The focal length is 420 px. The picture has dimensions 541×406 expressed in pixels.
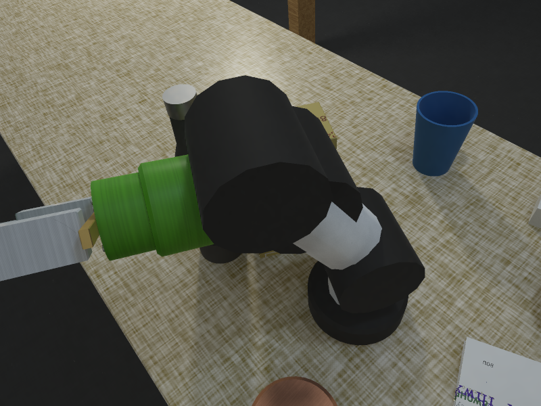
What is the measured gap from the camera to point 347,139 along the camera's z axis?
65.9cm

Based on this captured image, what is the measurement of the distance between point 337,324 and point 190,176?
23.4 cm

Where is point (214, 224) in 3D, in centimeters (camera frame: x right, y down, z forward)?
(-3.4, 1.3, 25.1)

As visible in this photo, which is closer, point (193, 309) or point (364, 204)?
point (364, 204)

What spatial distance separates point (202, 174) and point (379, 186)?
39.0 cm

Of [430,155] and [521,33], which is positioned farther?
[521,33]

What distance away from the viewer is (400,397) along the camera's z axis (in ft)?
1.35

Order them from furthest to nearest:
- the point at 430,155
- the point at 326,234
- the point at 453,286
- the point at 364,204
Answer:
1. the point at 430,155
2. the point at 453,286
3. the point at 364,204
4. the point at 326,234

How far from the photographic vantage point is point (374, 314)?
0.43 meters

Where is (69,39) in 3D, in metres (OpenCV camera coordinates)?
(-0.453, -0.367, 0.950)

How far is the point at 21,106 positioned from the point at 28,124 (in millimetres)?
67

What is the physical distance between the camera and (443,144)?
1.770 feet

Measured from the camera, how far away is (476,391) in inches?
15.71

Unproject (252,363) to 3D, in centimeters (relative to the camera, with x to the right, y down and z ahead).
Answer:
(-1.9, 16.9, 44.5)

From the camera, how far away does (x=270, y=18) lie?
2409 mm

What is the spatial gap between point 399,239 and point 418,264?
0.03 metres

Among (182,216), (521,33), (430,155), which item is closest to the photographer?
(182,216)

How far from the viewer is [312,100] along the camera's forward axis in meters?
0.73

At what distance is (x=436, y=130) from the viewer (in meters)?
0.53

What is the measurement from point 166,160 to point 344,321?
0.25 m

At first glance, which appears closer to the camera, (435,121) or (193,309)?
(193,309)

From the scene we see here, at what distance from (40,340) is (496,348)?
4.079 feet

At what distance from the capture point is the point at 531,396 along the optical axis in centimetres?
39.2
